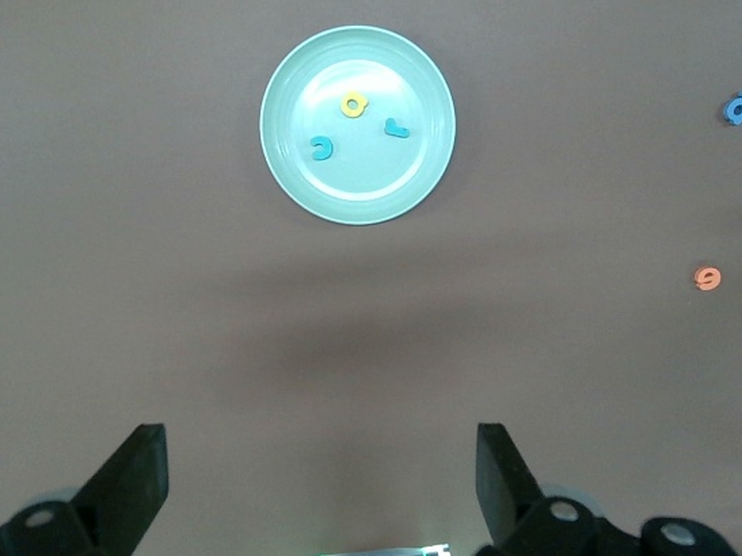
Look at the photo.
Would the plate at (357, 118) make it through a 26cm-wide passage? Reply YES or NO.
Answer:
YES
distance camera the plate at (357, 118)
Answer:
54.7cm
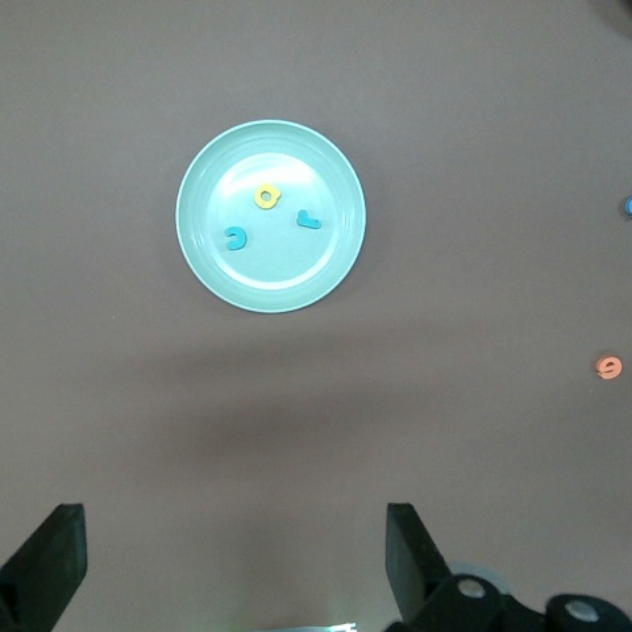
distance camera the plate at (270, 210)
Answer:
54.8cm
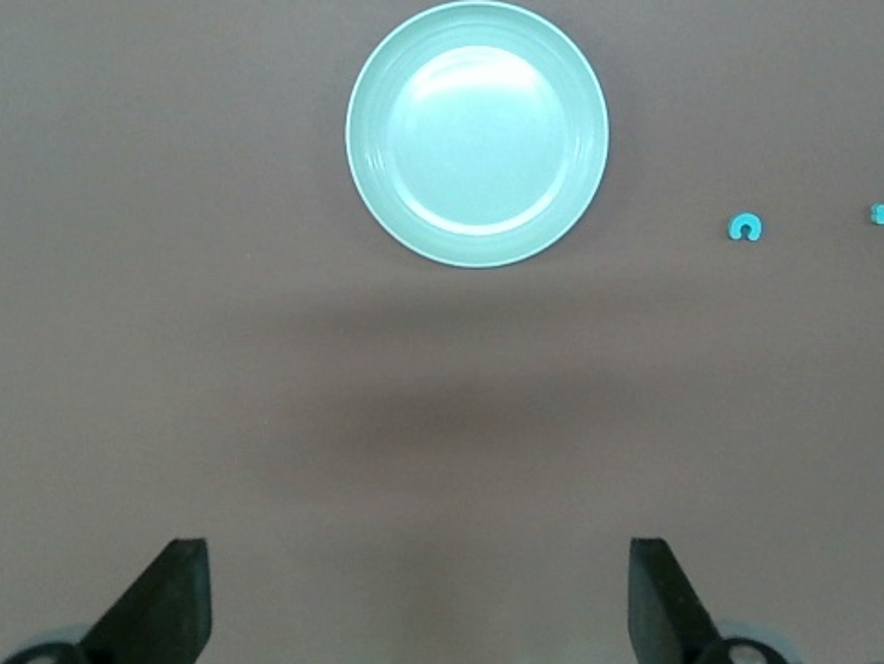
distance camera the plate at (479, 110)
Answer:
54.8cm
